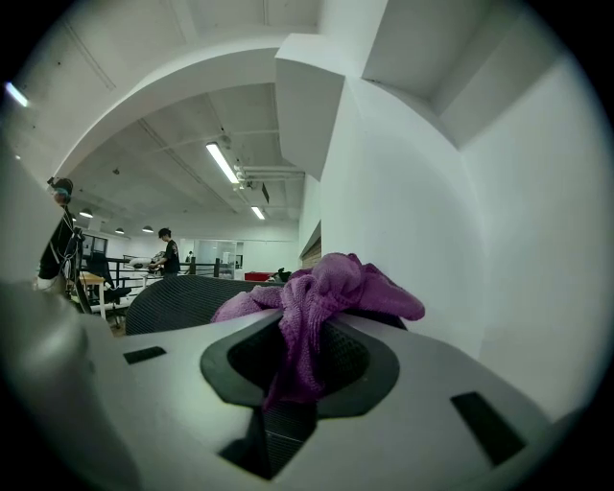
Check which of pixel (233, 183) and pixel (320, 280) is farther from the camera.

Pixel (233, 183).

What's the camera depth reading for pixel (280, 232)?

Approximately 5.04 m.

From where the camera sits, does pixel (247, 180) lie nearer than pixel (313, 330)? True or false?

False.

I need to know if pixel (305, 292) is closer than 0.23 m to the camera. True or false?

True.

